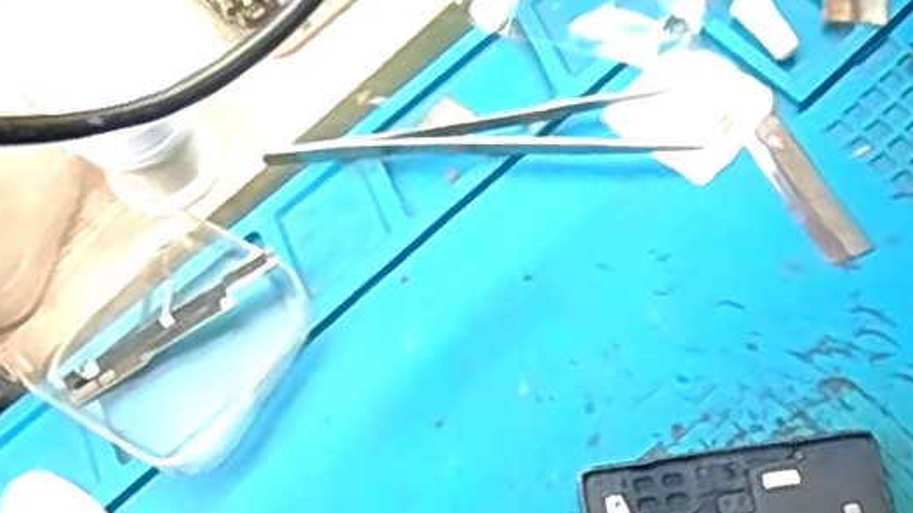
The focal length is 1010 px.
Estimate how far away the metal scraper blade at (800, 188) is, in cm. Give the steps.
Edge pixels: (757, 125), (854, 262)
True span across the view ≈ 4.8 cm
Apparent span = √((854 − 757)² + (262 − 125)²) = 168 px
Depth = focal length × true span ÷ apparent span = 1010 × 4.8 ÷ 168 = 28.9 cm
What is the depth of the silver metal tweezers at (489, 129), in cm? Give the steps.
Edge pixels: (264, 157), (703, 143)
True span across the view ≈ 12.9 cm
Apparent span = √((703 − 264)² + (157 − 143)²) = 439 px
Depth = focal length × true span ÷ apparent span = 1010 × 12.9 ÷ 439 = 29.7 cm
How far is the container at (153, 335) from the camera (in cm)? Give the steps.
Edge pixels: (276, 253), (99, 437)
True span across the view ≈ 6.9 cm
Apparent span = √((276 − 99)² + (437 − 253)²) = 255 px
Depth = focal length × true span ÷ apparent span = 1010 × 6.9 ÷ 255 = 27.3 cm
